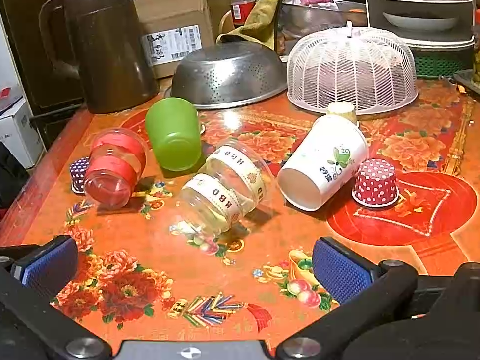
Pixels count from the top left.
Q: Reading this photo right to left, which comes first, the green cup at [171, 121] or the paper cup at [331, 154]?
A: the paper cup
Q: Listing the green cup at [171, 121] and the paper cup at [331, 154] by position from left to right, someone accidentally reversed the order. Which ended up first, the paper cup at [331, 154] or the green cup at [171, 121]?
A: the paper cup
